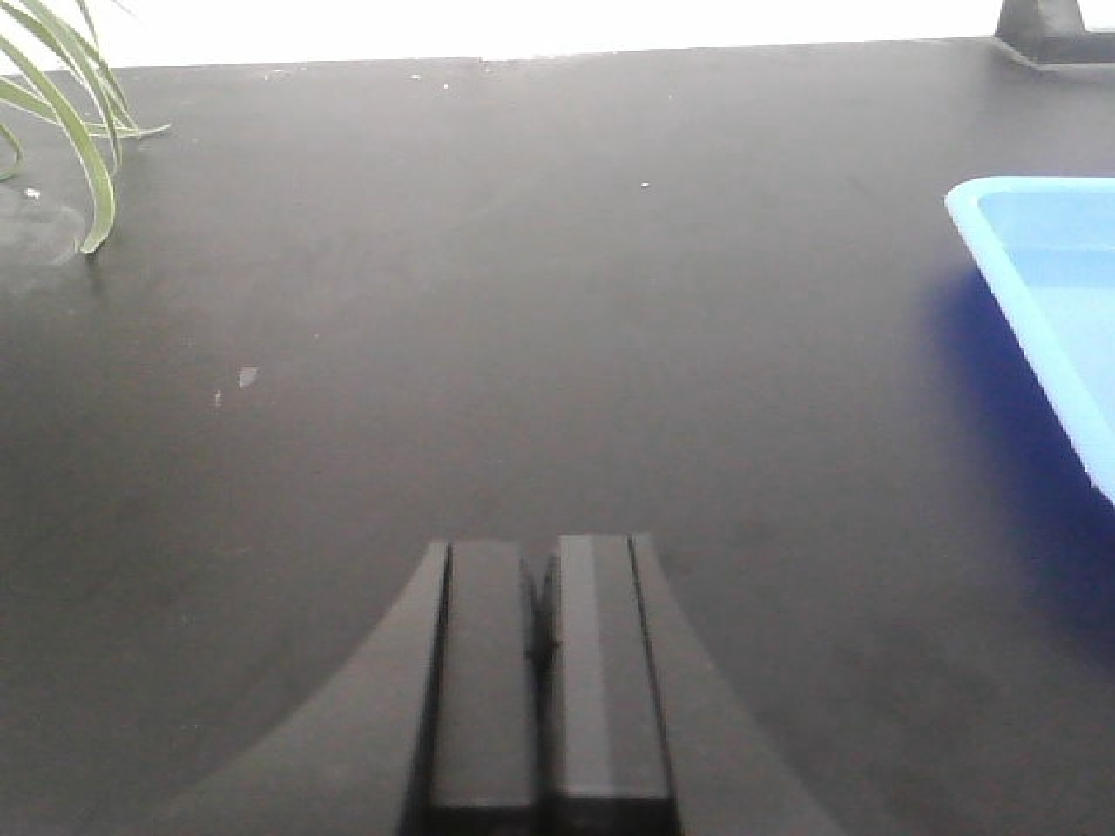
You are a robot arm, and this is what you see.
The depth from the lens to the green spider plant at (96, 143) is 611 mm.
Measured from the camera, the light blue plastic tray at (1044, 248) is 439 mm away.
